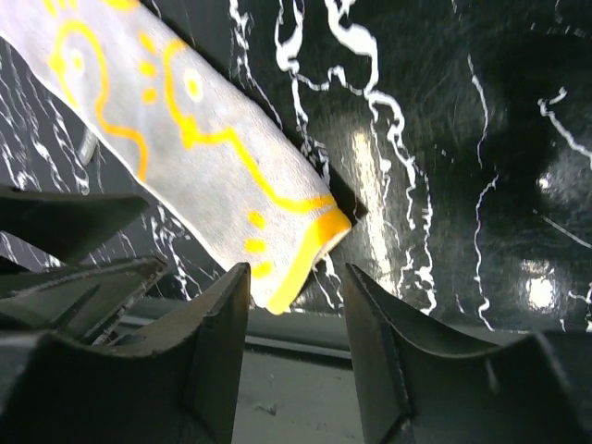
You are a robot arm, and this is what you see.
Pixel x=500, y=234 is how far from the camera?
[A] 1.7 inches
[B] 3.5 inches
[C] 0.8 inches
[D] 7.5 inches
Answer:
[D]
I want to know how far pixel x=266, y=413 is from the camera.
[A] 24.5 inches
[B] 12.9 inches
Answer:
[B]
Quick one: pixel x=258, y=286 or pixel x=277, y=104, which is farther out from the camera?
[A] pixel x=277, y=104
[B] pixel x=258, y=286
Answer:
[B]
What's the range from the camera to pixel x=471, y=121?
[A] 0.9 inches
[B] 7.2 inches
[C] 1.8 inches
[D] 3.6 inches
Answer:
[B]
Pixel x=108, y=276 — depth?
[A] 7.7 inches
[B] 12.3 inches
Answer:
[A]
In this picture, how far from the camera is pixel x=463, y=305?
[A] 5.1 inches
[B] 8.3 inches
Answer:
[B]
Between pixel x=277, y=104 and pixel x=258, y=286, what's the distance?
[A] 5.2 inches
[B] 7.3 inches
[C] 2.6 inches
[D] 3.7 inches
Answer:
[A]
